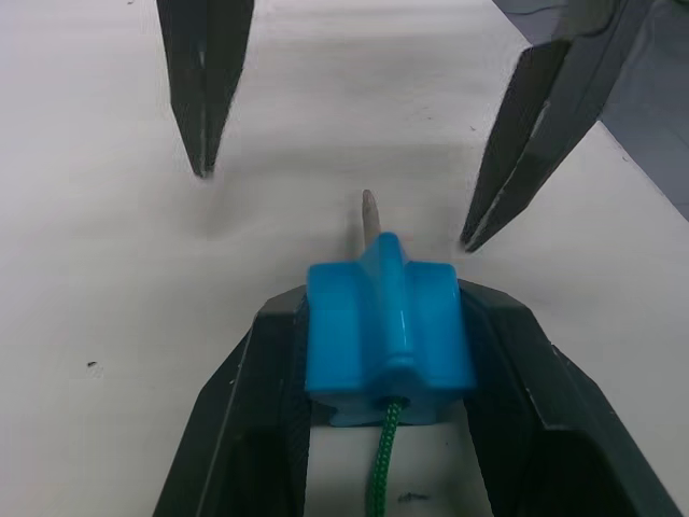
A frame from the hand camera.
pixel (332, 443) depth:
88 mm
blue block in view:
yes
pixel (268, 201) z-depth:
133 mm
